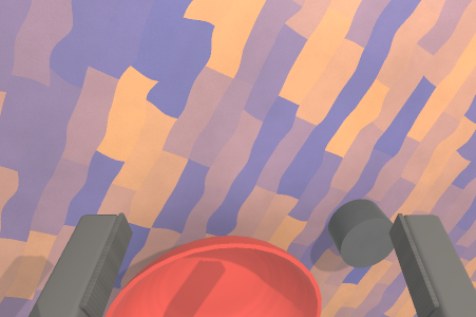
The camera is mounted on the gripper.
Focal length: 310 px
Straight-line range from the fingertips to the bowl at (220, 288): 15.9 cm.
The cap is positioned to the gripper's right.
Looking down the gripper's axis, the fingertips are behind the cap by 5.8 cm.
